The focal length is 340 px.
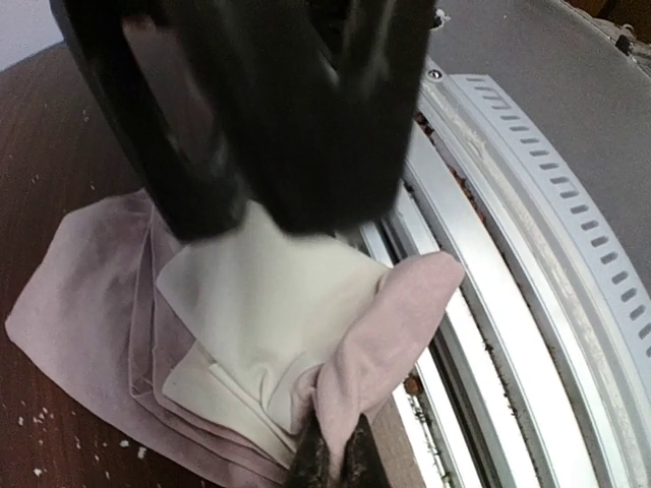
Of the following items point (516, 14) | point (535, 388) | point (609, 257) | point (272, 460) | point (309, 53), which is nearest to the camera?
point (309, 53)

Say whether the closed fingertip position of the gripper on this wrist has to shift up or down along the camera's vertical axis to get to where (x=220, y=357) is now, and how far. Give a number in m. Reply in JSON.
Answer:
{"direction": "up", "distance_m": 0.018}

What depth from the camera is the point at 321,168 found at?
0.031 meters

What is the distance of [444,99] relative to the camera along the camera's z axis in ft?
0.658

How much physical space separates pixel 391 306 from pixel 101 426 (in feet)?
0.394

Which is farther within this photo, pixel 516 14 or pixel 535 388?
pixel 516 14

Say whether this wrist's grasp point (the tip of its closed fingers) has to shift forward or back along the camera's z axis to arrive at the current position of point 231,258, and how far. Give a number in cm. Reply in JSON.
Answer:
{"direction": "forward", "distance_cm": 2.3}

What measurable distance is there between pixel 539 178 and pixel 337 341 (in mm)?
153

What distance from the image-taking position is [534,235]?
152 millimetres

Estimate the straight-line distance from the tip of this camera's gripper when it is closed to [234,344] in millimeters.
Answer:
42

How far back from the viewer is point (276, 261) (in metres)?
0.116

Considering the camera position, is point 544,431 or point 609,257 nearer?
point 544,431

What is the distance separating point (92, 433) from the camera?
99 millimetres

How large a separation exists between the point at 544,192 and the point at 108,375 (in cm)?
23.0

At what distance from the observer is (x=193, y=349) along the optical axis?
10.7 cm

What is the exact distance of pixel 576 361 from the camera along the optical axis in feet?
0.400

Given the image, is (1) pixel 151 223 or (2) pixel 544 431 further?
(1) pixel 151 223

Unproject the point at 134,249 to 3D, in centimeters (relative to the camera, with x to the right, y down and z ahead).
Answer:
(-8.7, -0.2, 13.2)

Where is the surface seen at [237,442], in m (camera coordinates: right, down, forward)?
(-0.031, 0.061, 0.096)

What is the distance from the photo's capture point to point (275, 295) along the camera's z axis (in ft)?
0.365

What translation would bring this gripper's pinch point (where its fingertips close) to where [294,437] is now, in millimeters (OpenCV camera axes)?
(-14, 5, 2)

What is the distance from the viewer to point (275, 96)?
27mm

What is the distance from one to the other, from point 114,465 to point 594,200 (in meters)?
0.279

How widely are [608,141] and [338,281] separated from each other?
0.254 m

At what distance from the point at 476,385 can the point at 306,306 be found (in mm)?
75

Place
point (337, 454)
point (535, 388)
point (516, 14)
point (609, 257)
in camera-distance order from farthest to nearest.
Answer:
point (516, 14), point (609, 257), point (535, 388), point (337, 454)

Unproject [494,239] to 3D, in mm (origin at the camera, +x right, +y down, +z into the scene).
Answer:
(80, -7, 160)
